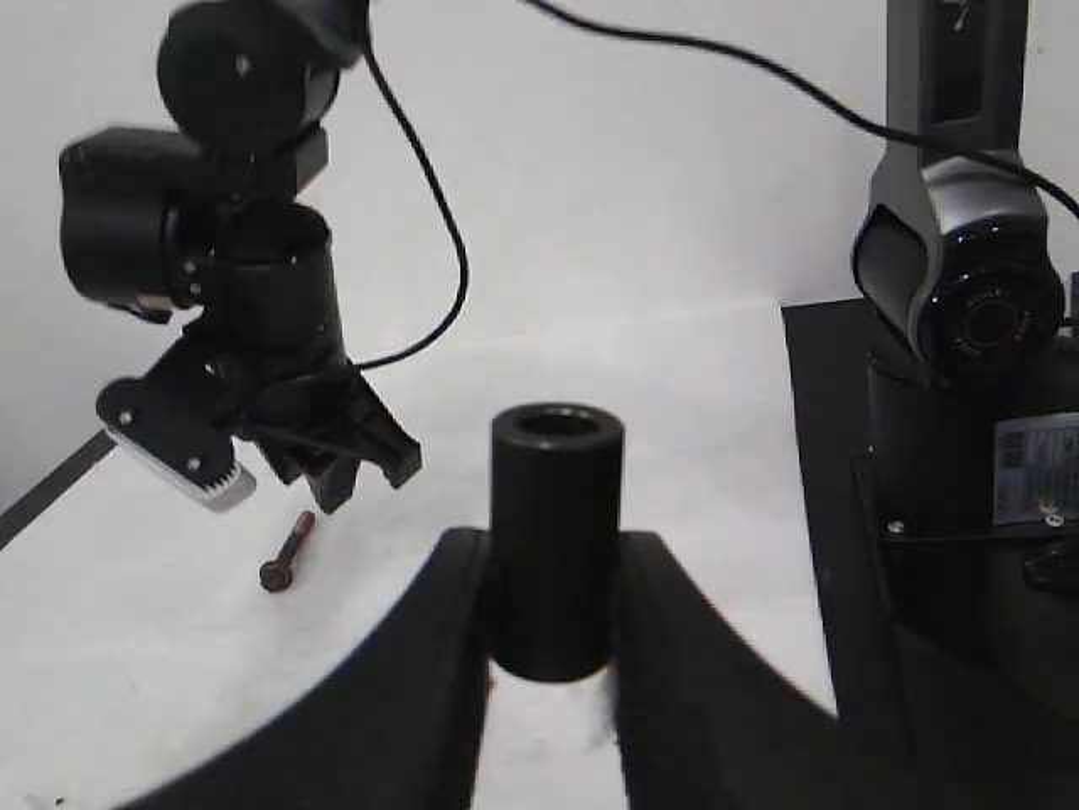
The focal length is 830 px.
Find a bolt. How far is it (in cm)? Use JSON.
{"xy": [289, 552], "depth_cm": 52.2}
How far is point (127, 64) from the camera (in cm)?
65.9
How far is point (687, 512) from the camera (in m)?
0.487
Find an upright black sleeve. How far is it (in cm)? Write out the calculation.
Position in the image: (557, 480)
Opposite edges: (542, 682), (561, 404)
Apparent size = √((561 − 542)² + (682 − 404)²) = 279 px
Actual size ≈ 3.6 cm
Distance = focal length × actual size / apparent size = 830 × 3.6 / 279 = 10.7 cm
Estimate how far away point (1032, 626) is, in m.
0.365
